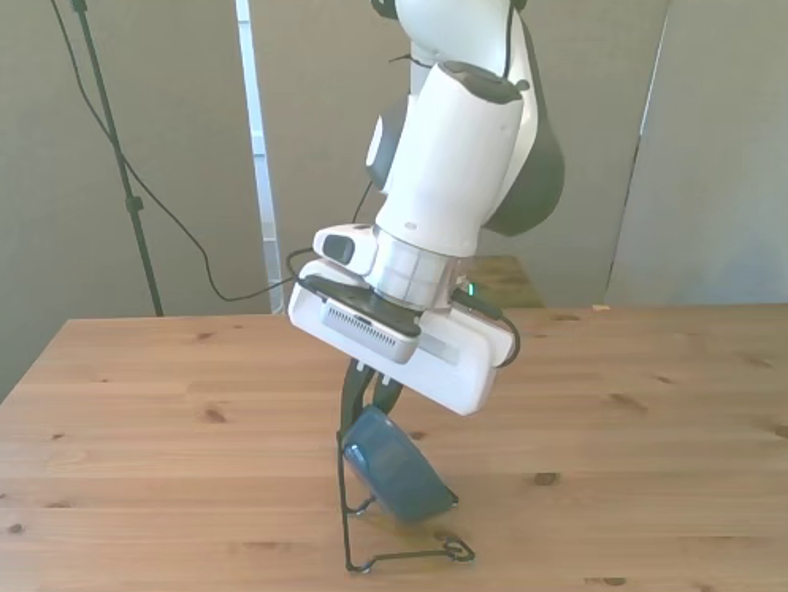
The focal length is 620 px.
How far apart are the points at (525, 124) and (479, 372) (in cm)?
24.3
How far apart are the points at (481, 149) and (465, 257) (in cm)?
8.7
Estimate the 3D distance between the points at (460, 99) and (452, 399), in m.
0.235
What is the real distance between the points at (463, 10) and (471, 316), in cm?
33.1
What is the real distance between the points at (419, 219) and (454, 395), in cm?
15.1
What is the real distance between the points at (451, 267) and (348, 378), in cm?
15.3
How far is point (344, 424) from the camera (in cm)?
60.2
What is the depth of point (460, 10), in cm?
62.3
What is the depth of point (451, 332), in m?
0.514
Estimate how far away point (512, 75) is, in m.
0.611
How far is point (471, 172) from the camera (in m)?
0.456
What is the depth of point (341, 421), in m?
0.603
